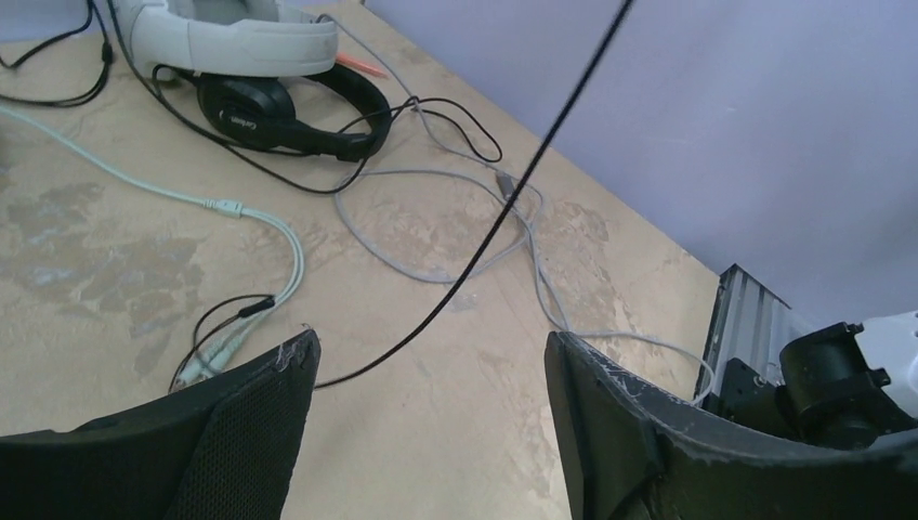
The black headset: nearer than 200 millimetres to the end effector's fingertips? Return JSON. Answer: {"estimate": false}
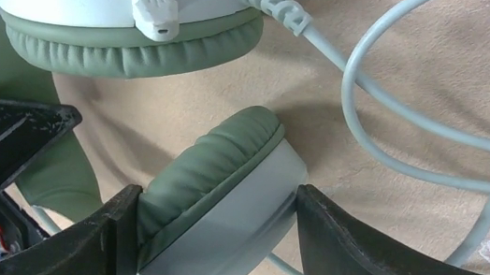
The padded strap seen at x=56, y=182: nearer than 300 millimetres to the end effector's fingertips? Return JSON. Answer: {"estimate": true}
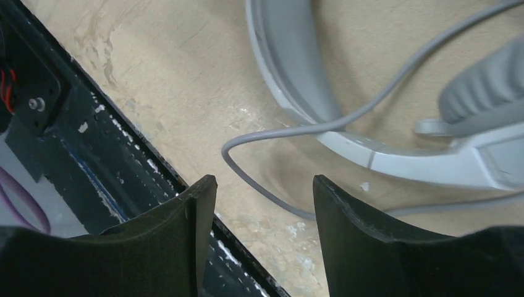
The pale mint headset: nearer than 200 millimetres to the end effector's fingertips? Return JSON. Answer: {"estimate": true}
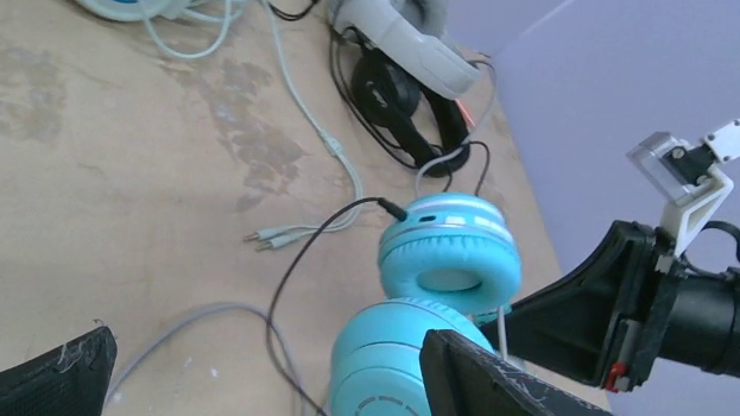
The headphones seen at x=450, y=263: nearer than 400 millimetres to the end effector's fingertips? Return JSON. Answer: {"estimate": true}
